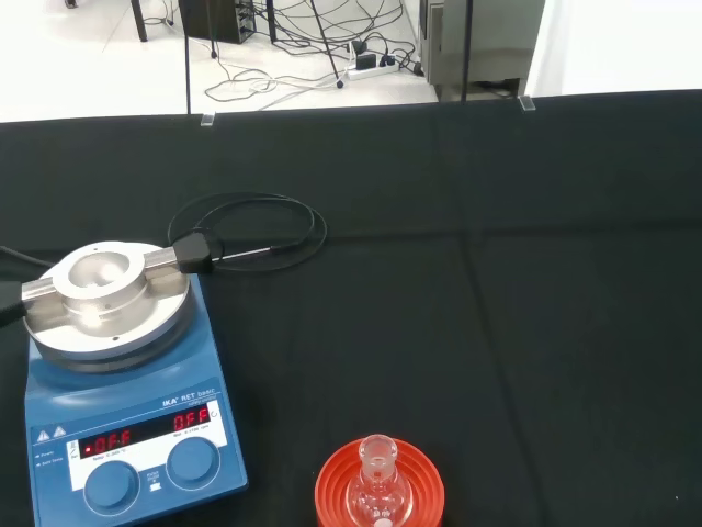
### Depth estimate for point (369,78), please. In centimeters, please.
Around 276.5 centimeters.

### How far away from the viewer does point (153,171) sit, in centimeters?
Approximately 90.7 centimeters.

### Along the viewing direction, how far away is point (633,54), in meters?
It's 1.716 meters away.

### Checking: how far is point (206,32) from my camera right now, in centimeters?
It's about 299.4 centimeters away.

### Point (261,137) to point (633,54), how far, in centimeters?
That's roughly 117.6 centimeters.

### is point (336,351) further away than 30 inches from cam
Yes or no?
No.

